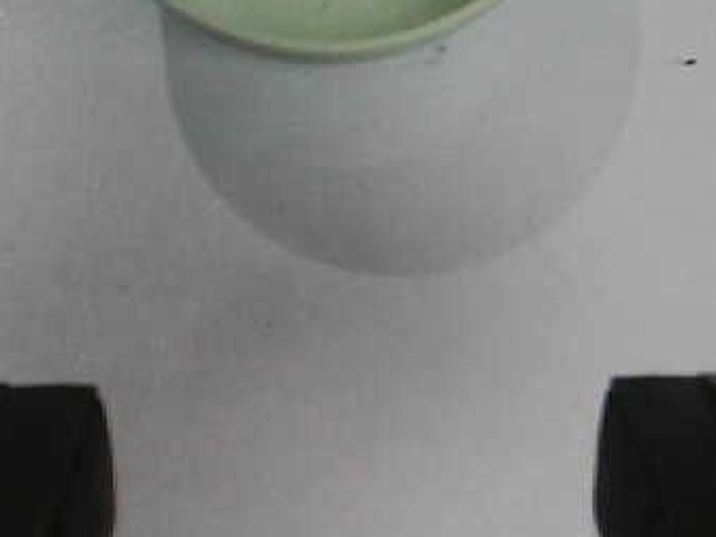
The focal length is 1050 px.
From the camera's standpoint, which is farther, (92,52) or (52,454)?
(92,52)

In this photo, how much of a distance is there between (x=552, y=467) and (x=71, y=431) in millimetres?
201

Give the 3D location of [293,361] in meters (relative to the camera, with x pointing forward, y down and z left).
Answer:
(0.286, 0.025, 0.018)

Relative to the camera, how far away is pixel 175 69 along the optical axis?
297 millimetres

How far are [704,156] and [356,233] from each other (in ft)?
0.328

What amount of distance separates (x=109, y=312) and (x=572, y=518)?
13.4cm

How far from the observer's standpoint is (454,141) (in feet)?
0.971

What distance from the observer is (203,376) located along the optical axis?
28.5 centimetres

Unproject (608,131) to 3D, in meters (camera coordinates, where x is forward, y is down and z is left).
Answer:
(0.297, -0.039, -0.071)

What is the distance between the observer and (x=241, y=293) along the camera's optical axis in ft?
0.946

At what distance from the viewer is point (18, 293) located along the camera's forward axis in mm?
287

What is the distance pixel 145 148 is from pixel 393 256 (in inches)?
3.00

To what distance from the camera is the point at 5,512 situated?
91mm

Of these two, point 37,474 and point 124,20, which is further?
point 124,20

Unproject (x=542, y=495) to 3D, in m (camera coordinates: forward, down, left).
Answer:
(0.282, 0.059, -0.048)

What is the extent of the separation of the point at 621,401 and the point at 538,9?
0.215 metres

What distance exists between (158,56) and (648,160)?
0.143 m

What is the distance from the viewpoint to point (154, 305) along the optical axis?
0.287 m

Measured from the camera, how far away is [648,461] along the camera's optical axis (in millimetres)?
99

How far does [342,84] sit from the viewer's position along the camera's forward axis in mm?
298
